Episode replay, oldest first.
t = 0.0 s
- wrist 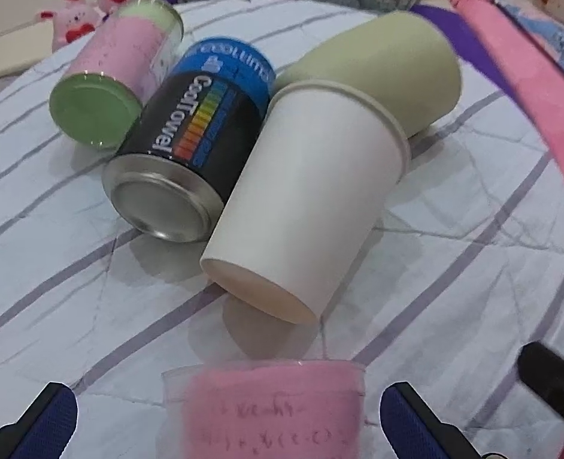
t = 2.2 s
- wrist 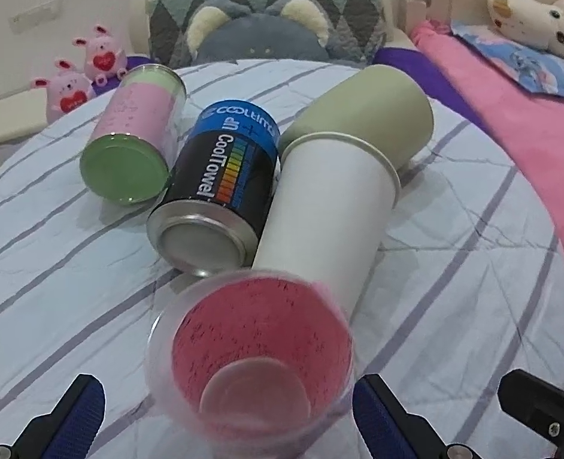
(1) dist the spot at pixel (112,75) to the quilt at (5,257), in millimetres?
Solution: 723 mm.
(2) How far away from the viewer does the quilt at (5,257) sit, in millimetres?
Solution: 228 mm.
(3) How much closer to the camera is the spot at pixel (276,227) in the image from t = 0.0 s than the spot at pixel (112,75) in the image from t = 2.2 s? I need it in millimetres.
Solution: 664 mm.
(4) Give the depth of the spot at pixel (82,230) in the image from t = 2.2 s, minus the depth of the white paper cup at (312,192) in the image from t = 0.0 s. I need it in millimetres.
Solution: 111 mm.
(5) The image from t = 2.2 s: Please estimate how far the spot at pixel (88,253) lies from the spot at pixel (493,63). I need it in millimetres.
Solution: 1074 mm.
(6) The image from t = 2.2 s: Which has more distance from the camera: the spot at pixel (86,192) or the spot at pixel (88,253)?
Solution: The spot at pixel (86,192).
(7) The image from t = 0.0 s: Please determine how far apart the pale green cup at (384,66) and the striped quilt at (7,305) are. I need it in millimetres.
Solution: 240 mm.
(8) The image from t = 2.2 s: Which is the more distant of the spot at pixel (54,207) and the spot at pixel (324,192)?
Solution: The spot at pixel (54,207).
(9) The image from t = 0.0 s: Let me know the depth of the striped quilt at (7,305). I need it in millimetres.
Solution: 158 mm.
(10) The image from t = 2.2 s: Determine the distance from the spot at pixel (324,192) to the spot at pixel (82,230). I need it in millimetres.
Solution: 180 mm.
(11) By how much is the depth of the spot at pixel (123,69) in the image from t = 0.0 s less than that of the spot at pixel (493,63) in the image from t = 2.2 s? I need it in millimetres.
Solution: 643 mm.
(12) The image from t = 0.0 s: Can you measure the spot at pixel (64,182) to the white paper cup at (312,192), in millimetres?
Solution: 171 mm.
